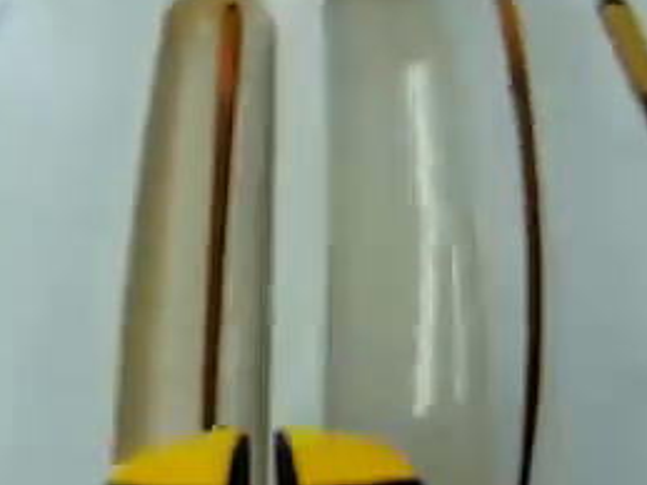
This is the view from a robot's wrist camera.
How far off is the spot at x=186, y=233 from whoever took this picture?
Approximately 8.5 inches.
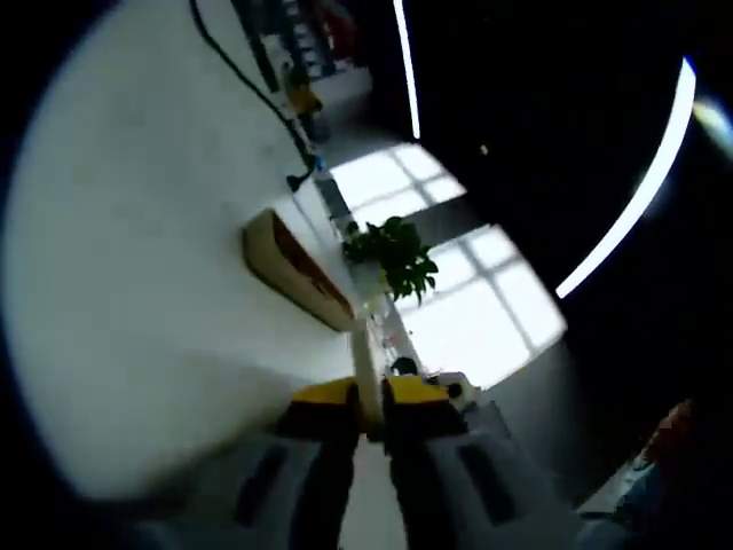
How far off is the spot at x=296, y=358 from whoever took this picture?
Approximately 6.1 inches.
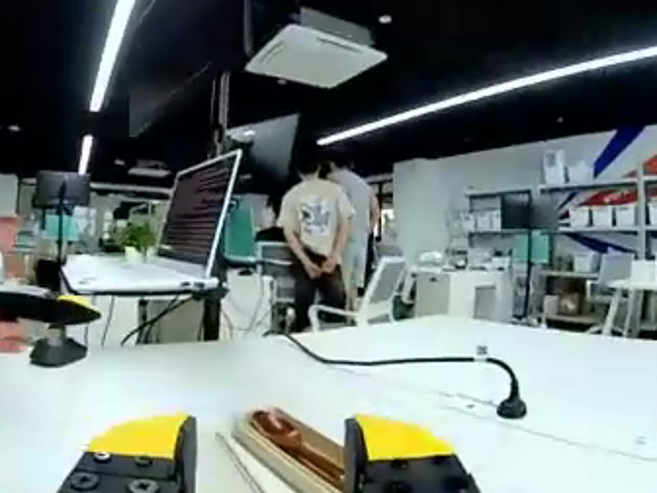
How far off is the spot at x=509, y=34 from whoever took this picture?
Approximately 117.2 inches.
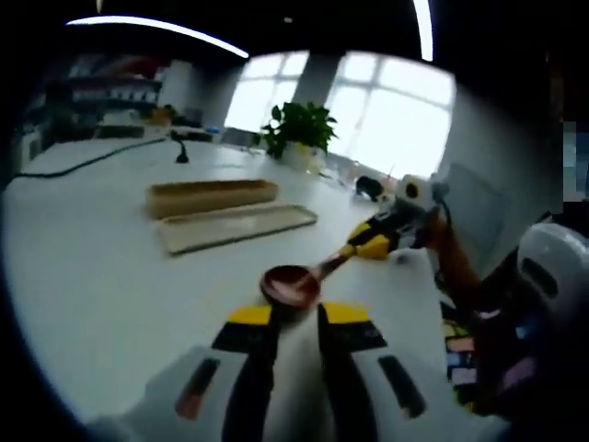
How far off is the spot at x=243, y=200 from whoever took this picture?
Approximately 11.2 inches.
